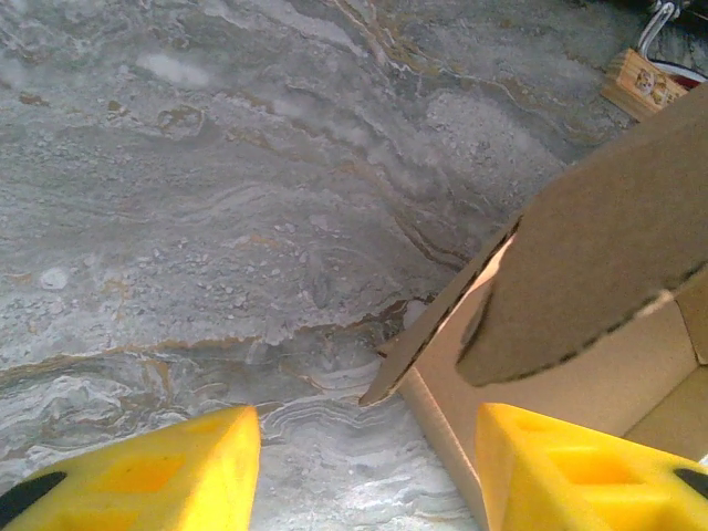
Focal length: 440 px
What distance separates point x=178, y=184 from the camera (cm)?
21.2 centimetres.
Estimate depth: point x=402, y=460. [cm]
23.7 centimetres from the camera.
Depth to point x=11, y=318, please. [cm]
19.0 centimetres.
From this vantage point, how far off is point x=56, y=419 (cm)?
Around 19.3 centimetres.
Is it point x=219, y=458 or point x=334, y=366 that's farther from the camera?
point x=334, y=366
